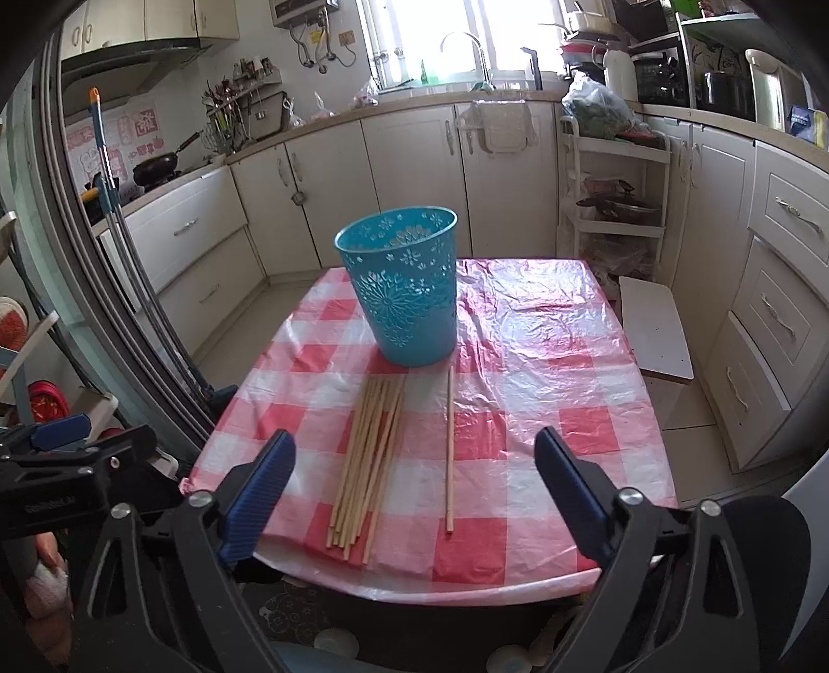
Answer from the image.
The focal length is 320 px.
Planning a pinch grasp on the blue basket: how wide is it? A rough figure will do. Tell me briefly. The blue basket measures 4 inches across.
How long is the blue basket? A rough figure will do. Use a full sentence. The estimate for the length of the blue basket is 7 inches.
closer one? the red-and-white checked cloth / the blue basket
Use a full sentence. Of the red-and-white checked cloth and the blue basket, the lower depth value goes to the blue basket.
